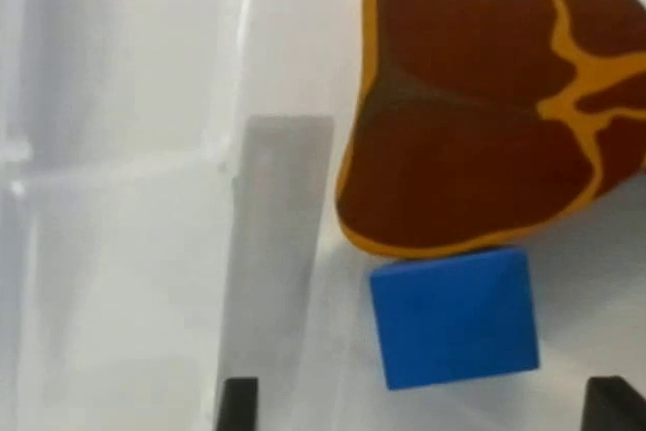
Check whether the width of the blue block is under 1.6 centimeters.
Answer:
no
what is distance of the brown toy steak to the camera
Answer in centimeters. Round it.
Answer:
17 centimeters
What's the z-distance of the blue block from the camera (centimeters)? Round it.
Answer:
18 centimeters
